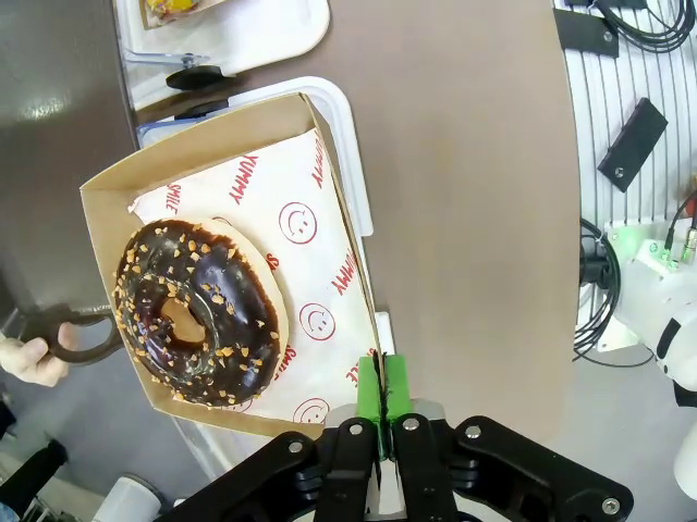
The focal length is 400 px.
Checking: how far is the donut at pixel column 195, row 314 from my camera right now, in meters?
0.150m

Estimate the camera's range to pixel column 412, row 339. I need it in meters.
0.500m

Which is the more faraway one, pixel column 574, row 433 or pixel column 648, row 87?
pixel column 574, row 433

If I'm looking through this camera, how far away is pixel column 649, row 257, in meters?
0.505m

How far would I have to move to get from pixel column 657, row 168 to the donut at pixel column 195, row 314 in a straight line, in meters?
0.682m

